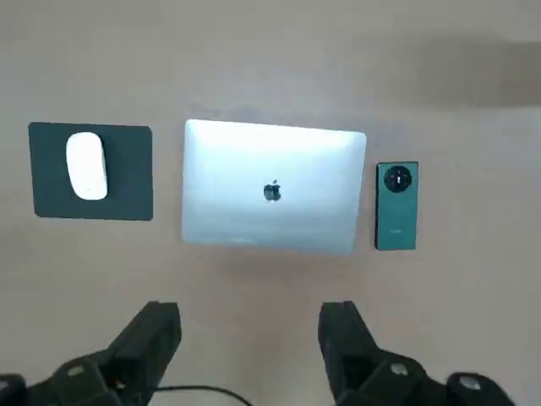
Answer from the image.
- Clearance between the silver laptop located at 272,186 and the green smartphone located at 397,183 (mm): 27
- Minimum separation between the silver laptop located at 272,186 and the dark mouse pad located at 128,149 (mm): 53
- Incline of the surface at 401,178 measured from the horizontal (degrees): 0
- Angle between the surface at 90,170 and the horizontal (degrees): 7
